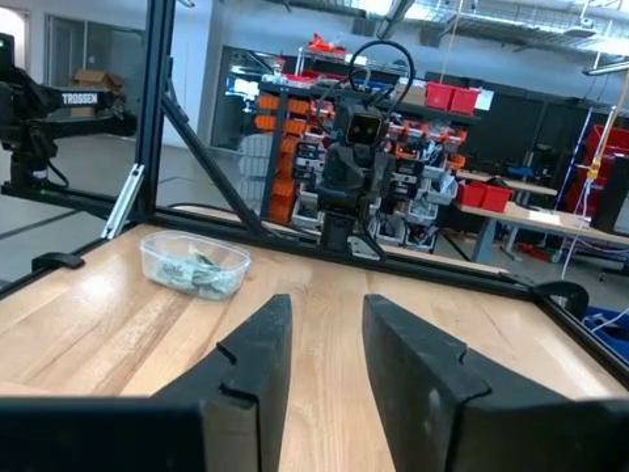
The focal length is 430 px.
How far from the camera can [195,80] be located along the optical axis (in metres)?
4.709

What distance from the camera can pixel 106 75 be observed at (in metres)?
4.644

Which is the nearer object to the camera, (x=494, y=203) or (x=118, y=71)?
(x=494, y=203)

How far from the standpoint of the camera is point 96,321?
0.424 meters

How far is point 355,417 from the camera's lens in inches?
14.72

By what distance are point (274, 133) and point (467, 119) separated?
110.5cm

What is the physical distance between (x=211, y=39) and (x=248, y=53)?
0.460 m

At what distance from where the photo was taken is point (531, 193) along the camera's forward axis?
12.629 ft

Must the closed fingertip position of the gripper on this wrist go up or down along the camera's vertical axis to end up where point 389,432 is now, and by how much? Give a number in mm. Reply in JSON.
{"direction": "down", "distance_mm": 21}

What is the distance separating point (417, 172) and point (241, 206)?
1.665 m

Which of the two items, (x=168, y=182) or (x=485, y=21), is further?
(x=485, y=21)

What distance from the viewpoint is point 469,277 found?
0.776 meters

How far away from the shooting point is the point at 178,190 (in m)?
3.548

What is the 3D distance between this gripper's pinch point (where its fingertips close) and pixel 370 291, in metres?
0.568

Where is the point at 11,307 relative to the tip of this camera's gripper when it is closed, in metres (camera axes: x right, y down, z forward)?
(-0.320, 0.055, 0.307)

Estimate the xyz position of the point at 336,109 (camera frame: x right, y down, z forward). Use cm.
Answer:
(3.2, -19.2, 64.8)

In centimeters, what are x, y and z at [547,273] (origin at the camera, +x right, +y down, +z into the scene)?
(198.1, 32.0, 375.0)

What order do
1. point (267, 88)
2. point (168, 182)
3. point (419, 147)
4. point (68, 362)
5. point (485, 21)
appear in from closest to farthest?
point (68, 362) → point (419, 147) → point (267, 88) → point (168, 182) → point (485, 21)

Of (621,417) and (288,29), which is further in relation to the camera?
(288,29)

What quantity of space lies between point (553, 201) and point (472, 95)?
7.561 feet

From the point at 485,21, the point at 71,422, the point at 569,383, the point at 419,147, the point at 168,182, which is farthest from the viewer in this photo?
the point at 485,21

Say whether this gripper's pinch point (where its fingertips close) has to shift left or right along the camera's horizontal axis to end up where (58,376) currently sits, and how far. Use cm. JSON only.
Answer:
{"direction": "left", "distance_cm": 21.7}

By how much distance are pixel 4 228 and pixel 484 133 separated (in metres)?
4.307

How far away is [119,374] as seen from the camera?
0.357m

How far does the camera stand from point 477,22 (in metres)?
4.510

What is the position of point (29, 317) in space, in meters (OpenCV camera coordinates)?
(-0.289, 0.083, 0.406)

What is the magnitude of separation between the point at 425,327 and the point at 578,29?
5.417 m
